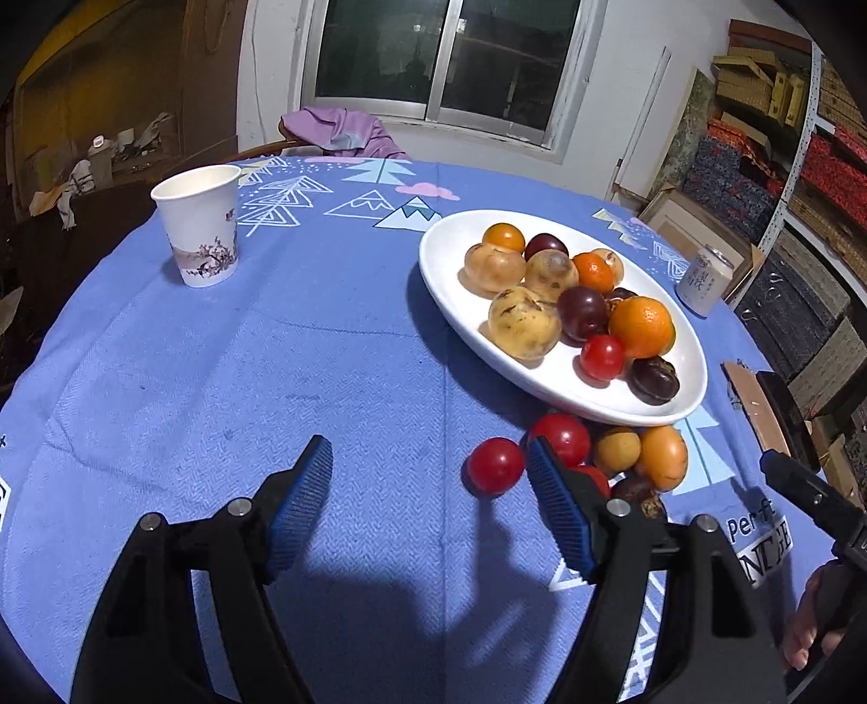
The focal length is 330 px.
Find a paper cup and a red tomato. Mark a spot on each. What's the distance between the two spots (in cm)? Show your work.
Paper cup: at (196, 203), depth ≈ 16.6 cm
Red tomato: at (495, 465), depth ≈ 13.9 cm
Offset across the image ≈ 23.8 cm
Depth offset = 16.6 − 13.9 = 2.7 cm
Total distance = √(offset across the image² + depth offset²) = √(23.8² + 2.7²) = 24.0 cm
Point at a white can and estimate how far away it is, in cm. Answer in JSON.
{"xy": [709, 274], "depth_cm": 30.9}
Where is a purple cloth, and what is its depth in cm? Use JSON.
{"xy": [344, 133], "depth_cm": 84.8}
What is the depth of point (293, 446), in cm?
14.9
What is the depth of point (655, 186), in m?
1.183
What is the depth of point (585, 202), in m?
0.549
